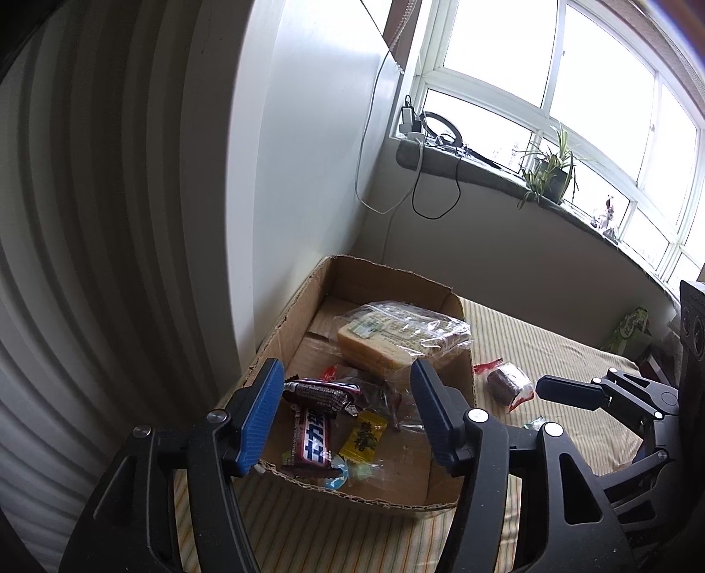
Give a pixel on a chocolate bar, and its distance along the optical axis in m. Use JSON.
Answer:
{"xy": [315, 436], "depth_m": 0.174}

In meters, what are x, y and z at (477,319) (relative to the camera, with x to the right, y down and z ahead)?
(0.204, 0.040, 0.390)

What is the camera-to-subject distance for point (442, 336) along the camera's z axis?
0.218 metres

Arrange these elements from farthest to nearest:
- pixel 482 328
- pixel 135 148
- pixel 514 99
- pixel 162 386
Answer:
pixel 514 99
pixel 482 328
pixel 162 386
pixel 135 148

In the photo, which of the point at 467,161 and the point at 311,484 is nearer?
the point at 311,484

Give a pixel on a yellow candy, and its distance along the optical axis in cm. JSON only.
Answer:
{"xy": [363, 436], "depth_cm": 20.1}

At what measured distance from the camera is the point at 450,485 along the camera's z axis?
0.153 metres

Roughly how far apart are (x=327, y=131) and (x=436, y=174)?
0.502 meters

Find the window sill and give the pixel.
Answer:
(484,172)

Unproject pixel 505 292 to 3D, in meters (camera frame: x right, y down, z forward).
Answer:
(0.508, -0.004, 0.770)

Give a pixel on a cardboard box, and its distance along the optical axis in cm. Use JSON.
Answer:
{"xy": [445, 489], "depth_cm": 15.5}

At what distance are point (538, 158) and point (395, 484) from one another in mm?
889

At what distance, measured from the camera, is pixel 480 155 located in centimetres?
107.7

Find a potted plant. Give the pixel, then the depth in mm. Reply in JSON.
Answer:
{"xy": [551, 172], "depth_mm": 556}

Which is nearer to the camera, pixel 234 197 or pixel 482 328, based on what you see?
pixel 234 197

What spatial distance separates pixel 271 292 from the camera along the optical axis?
28.0cm

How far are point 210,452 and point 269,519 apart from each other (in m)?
0.151

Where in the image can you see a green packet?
(629, 330)

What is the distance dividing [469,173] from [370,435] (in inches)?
27.66

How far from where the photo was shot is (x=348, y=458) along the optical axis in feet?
0.622

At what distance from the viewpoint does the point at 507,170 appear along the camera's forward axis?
1096 millimetres

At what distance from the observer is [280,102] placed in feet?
0.511

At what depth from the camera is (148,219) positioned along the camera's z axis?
0.543 feet
